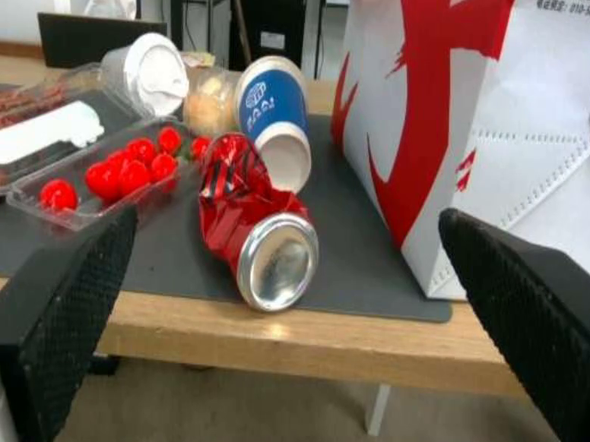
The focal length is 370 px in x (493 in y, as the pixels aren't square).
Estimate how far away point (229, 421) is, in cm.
102.1
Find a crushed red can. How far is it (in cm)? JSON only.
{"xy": [258, 228], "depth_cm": 22.6}
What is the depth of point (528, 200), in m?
0.246
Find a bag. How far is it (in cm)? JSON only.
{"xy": [478, 91], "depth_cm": 21.7}
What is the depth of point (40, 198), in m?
0.296
